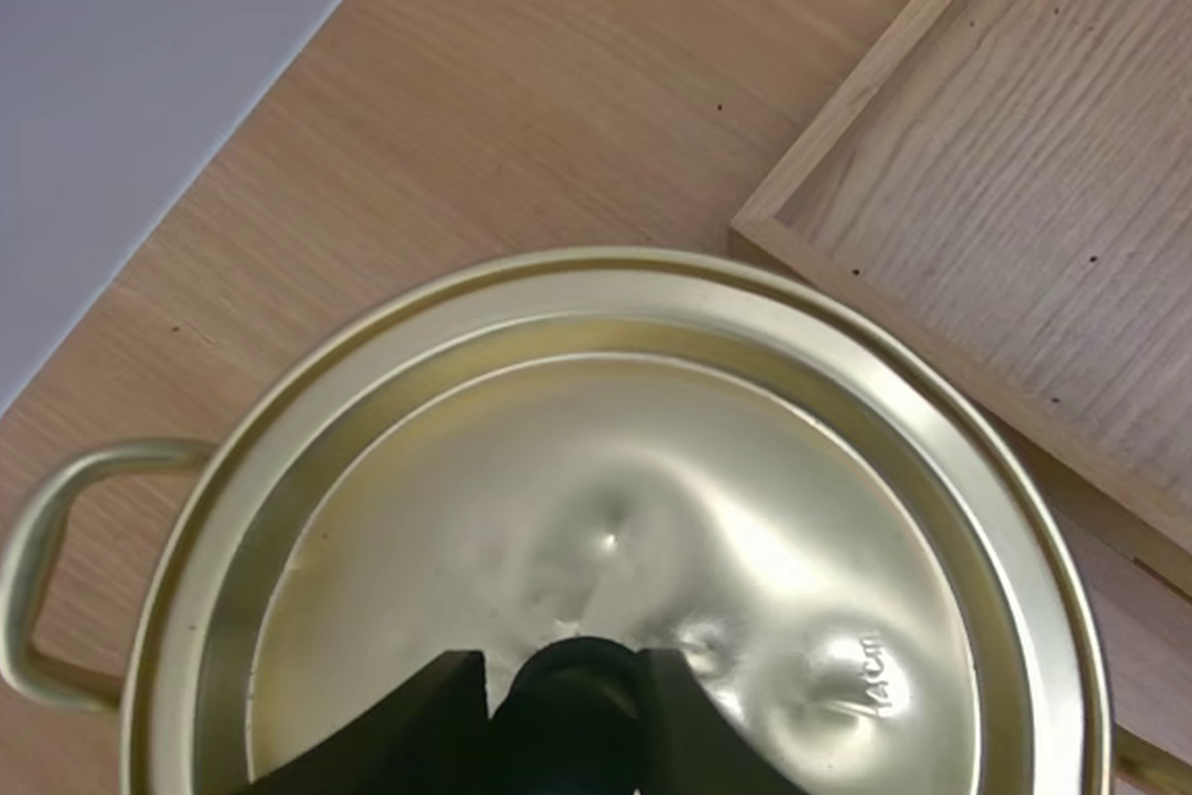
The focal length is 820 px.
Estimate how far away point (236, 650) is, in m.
0.151
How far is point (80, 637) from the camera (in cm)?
23.0
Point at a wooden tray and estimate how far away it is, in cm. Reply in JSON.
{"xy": [1047, 182], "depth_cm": 20.8}
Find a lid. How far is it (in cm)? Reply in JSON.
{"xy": [645, 448], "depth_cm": 14.3}
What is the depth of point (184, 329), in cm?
23.8
